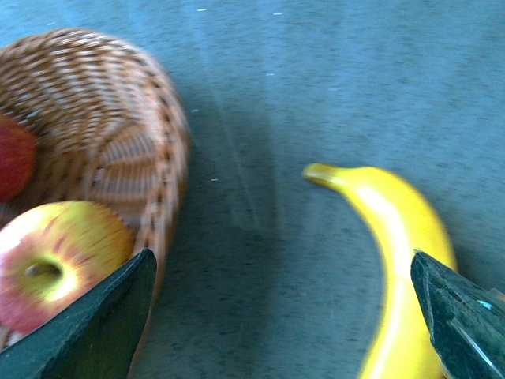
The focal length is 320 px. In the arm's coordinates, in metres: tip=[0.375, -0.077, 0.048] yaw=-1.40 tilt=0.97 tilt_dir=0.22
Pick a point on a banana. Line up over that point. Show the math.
Banana: at (404, 224)
Going straight down, the gripper lands at: (272, 304)
Error right in the image ≈ 0.079 m
Error up in the image ≈ 0.042 m
Image right, in the arm's axes = (cos(yaw), sin(yaw)) = (cos(-1.40), sin(-1.40)) = (0.170, -0.985)
Image up, in the arm's axes = (-sin(yaw), cos(yaw)) = (0.985, 0.170)
Move = error right × image right + error up × image up = 0.079 × (0.170, -0.985) + 0.042 × (0.985, 0.170) = (0.055, -0.071) m
New position = tip + move = (0.375, -0.077) + (0.055, -0.071) = (0.430, -0.148) m
Length of the move = √(0.055² + (-0.071)²) = 0.090 m
Lined up before the move (within 0.02 m)? 0.090 ≥ 0.02, so no
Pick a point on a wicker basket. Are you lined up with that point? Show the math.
Wicker basket: at (99, 103)
Going straight down, the gripper lands at: (272, 304)
Error right in the image ≈ -0.154 m
Error up in the image ≈ 0.167 m
Image right, in the arm's axes = (cos(yaw), sin(yaw)) = (cos(-1.40), sin(-1.40)) = (0.170, -0.985)
Image up, in the arm's axes = (-sin(yaw), cos(yaw)) = (0.985, 0.170)
Move = error right × image right + error up × image up = -0.154 × (0.170, -0.985) + 0.167 × (0.985, 0.170) = (0.138, 0.180) m
New position = tip + move = (0.375, -0.077) + (0.138, 0.180) = (0.513, 0.103) m
Length of the move = √(0.138² + 0.180²) = 0.227 m
Lined up (within 0.02 m)? 0.227 ≥ 0.02, so no
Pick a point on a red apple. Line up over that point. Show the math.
Red apple: at (18, 148)
Going straight down, the gripper lands at: (272, 304)
Error right in the image ≈ -0.185 m
Error up in the image ≈ 0.100 m
Image right, in the arm's axes = (cos(yaw), sin(yaw)) = (cos(-1.40), sin(-1.40)) = (0.170, -0.985)
Image up, in the arm's axes = (-sin(yaw), cos(yaw)) = (0.985, 0.170)
Move = error right × image right + error up × image up = -0.185 × (0.170, -0.985) + 0.100 × (0.985, 0.170) = (0.067, 0.199) m
New position = tip + move = (0.375, -0.077) + (0.067, 0.199) = (0.442, 0.122) m
Length of the move = √(0.067² + 0.199²) = 0.210 m
Lined up before the move (within 0.02 m)? 0.210 ≥ 0.02, so no
